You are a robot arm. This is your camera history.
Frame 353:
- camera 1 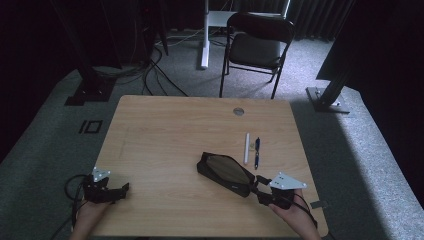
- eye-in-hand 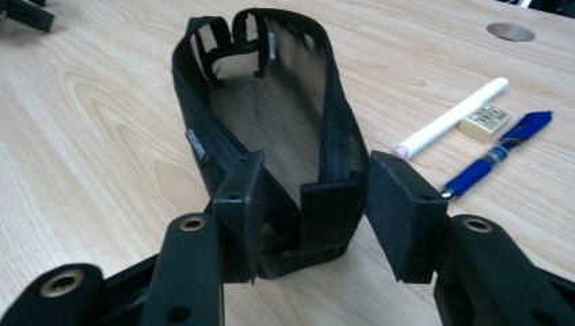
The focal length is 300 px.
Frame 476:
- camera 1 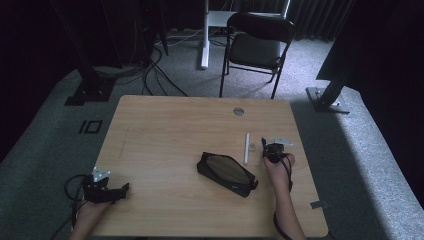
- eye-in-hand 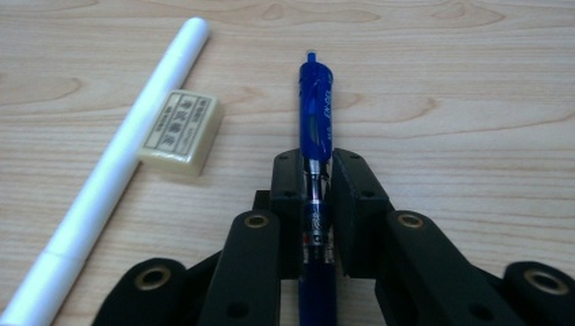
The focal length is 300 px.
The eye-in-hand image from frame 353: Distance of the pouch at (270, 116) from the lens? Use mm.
approximately 245 mm
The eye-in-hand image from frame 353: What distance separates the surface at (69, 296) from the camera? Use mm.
approximately 51 mm
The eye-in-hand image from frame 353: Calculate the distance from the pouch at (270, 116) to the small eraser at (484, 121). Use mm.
approximately 164 mm
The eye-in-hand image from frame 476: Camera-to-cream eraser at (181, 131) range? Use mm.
approximately 113 mm
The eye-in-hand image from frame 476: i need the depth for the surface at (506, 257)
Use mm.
approximately 101 mm
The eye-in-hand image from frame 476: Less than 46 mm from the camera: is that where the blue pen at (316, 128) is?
nope
